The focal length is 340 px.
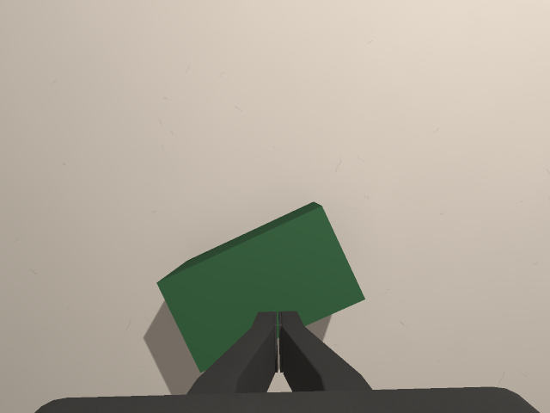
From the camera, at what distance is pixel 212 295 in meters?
0.186

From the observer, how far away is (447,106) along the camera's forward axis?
0.233 m

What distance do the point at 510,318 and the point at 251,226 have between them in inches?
7.54

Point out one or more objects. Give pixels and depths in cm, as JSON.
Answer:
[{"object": "block", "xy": [259, 281], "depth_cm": 18.5}]

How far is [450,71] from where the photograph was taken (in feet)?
0.759

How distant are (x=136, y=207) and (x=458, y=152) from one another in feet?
0.746

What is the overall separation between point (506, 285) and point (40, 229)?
332 mm

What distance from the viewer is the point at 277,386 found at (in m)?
0.247

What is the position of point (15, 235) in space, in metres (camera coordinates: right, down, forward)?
(-0.188, 0.021, 0.248)

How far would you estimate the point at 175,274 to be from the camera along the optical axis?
0.610 feet

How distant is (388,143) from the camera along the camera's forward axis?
235 millimetres

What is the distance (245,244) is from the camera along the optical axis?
184 millimetres

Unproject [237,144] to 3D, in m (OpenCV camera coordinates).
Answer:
(-0.026, -0.043, 0.239)

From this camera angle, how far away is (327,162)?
0.237 metres

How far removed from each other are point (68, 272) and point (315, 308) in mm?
183
